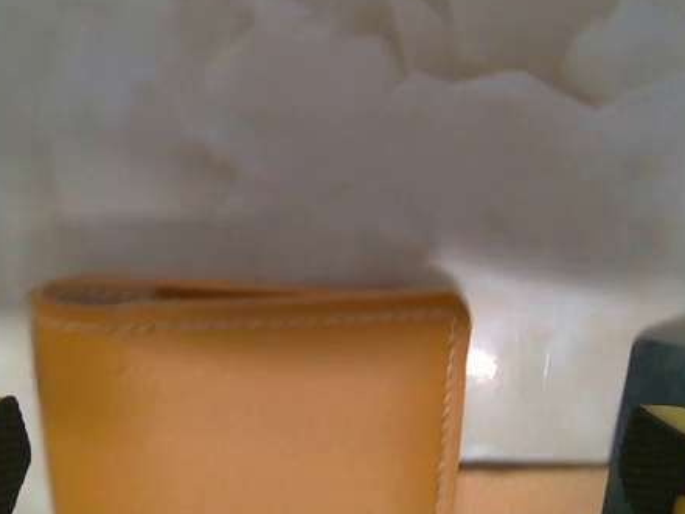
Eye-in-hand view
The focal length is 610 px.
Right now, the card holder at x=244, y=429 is 0.02 metres from the gripper tips.
